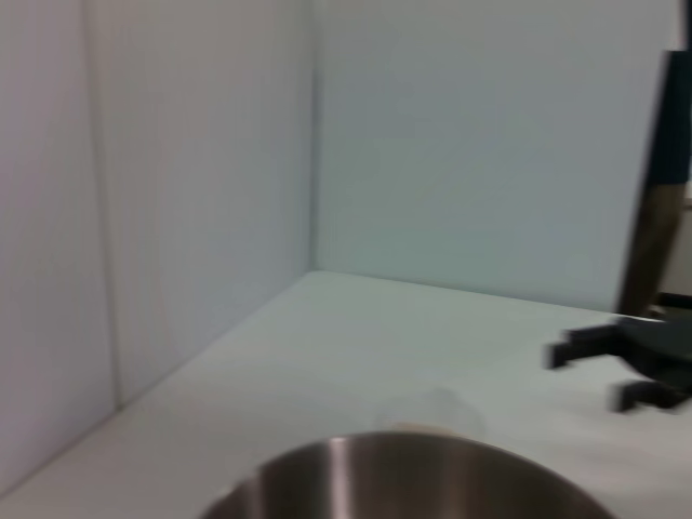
Q1. nearer the camera? the faint cup seen at x=428, y=411 or the spot at x=425, y=447
Return JSON.
A1. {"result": "spot at x=425, y=447"}

Q2. Depth check: is the spot at x=318, y=467 in front of the spot at x=409, y=111 from the camera's point of view? Return JSON.
A2. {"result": true}

Q3. Work out whether the spot at x=89, y=389 or the spot at x=362, y=199 is the more distant one. Return JSON.
A3. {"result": "spot at x=362, y=199"}

Q4. Can you estimate how far the spot at x=293, y=439 is from the faint cup seen at x=428, y=411 (centimeters)? Round it. Return JSON.
A4. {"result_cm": 12}

Q5. What's the camera depth reading for the spot at x=237, y=89 (centimeters)? Round it. Return JSON.
A5. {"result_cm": 66}

Q6. Not the pixel distance, the real one: how far is the spot at x=89, y=389 from the spot at x=362, y=199 (centimeters)? Round it. Return JSON.
A6. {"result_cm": 45}

